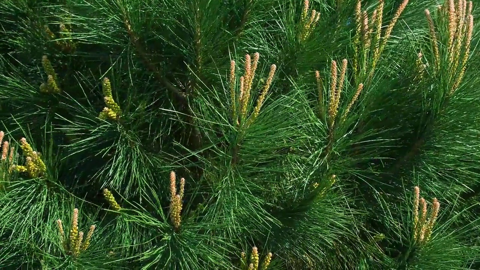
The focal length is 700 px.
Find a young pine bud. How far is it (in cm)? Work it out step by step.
Position in the image: (74, 230)
Opposite edges: (72, 250), (75, 208)
Span in pixels = sqrt((75 - 72)^2 + (250 - 208)^2) = 42 px
Actual span: about 8.3 cm
Depth = focal length * actual span / span in pixels = 700 * 8.3 / 42 = 138.3 cm
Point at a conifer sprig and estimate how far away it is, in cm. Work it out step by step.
Position in the image: (246, 92)
Opposite edges: (241, 126), (255, 53)
Span in pixels = sqrt((255 - 241)^2 + (126 - 53)^2) = 74 px
Actual span: about 13.5 cm
Depth = focal length * actual span / span in pixels = 700 * 13.5 / 74 = 127.7 cm
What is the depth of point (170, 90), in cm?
157.1
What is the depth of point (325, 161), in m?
1.437
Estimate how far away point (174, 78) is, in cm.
155.6
